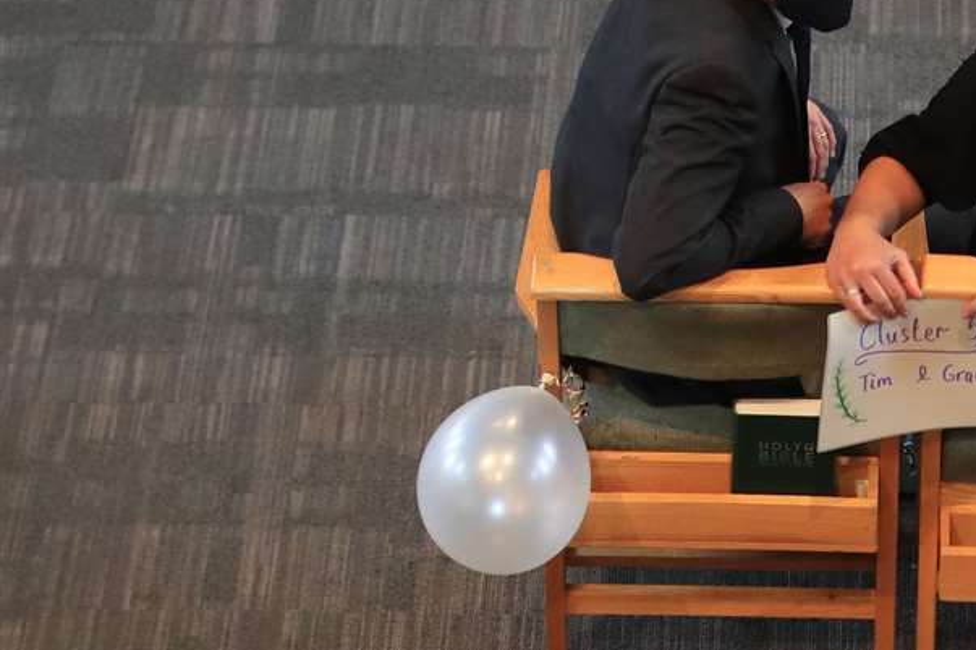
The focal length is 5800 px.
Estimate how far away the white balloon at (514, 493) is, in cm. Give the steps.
Endpoints: (502, 388), (502, 578)
True span ≈ 23.6 cm
Span in the image = 578 - 388 = 190 px
Depth = focal length × true span / span in the image = 5800 × 23.6 / 190 = 720.4 cm
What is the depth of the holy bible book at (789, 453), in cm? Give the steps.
Endpoints: (730, 459), (834, 460)
True span ≈ 13.7 cm
Span in the image = √((834 - 730)² + (460 - 459)²) = 104 px
Depth = focal length × true span / span in the image = 5800 × 13.7 / 104 = 764.0 cm
